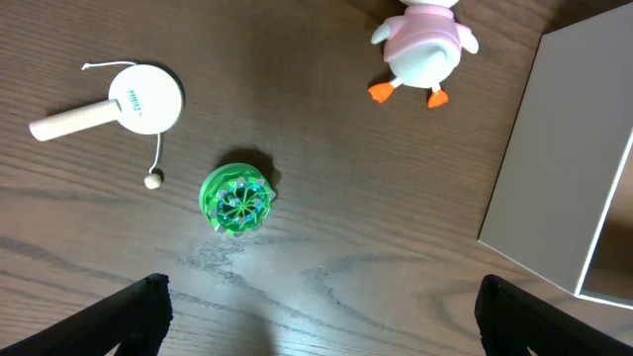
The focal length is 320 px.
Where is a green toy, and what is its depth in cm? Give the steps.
Pixel: (238, 194)
Edges: (216, 169), (257, 228)
Span in the image = sqrt((257 - 216)**2 + (228 - 169)**2) = 72 px
True span ~ 5.3 cm
Depth = focal length * true span / span in the image = 320 * 5.3 / 72 = 23.6 cm
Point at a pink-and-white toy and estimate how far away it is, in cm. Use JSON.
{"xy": [425, 36], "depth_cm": 21.5}
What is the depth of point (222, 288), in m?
0.27
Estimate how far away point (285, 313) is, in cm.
28.2
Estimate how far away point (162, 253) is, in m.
0.26
